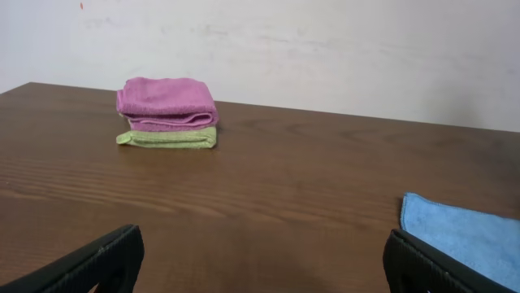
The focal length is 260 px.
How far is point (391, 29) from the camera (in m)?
0.56
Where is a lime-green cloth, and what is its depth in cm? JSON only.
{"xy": [196, 138], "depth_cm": 43.9}
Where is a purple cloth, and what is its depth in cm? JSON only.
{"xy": [166, 104], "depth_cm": 43.1}
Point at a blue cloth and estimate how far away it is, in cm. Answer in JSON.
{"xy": [474, 235], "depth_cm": 33.5}
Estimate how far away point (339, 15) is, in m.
0.54
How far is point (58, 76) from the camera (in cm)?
60.6
